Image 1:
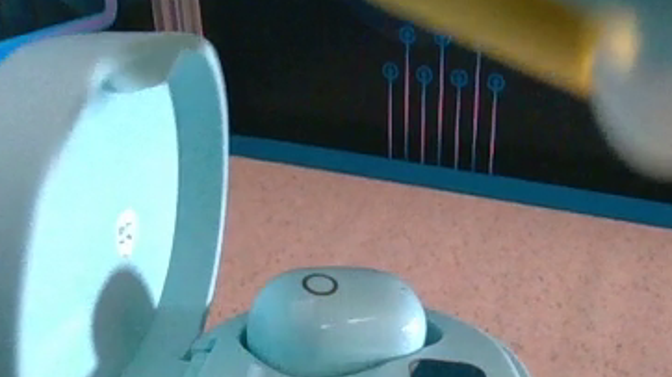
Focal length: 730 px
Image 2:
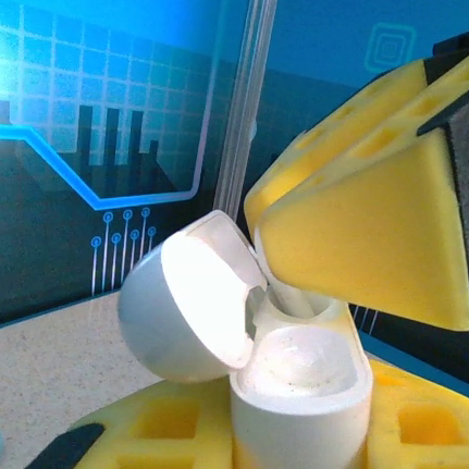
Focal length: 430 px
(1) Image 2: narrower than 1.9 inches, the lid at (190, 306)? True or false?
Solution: true
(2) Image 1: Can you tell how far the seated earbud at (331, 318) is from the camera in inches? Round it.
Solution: Estimated at 3 inches.
